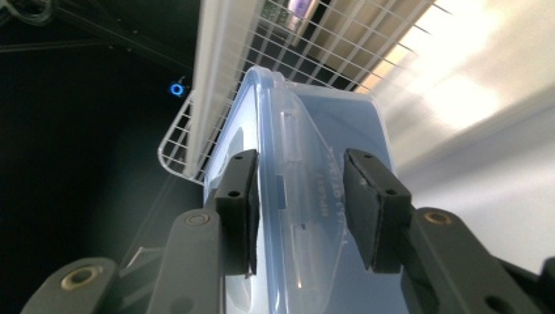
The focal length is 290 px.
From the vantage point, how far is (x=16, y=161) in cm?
113.7

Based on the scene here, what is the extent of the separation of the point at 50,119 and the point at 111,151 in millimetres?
286

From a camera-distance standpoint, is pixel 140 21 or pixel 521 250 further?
pixel 140 21

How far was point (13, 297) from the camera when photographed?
0.970 meters

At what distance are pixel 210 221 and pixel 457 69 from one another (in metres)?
0.229

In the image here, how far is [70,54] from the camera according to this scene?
1.366m

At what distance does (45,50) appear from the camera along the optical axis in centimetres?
132.7

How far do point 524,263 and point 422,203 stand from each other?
81 millimetres

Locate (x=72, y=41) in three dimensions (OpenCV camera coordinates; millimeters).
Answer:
(-994, -561, 1372)

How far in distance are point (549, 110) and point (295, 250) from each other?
16.4cm

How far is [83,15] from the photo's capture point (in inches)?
53.11

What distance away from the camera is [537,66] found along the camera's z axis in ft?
0.507

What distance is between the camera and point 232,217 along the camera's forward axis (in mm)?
75

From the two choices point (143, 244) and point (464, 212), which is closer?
point (464, 212)

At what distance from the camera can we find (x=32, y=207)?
3.591 feet

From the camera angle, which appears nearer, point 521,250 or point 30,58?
point 521,250

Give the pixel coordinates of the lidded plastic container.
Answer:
(340, 123)

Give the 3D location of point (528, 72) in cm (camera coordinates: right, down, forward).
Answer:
(14.0, -4.7, 15.8)
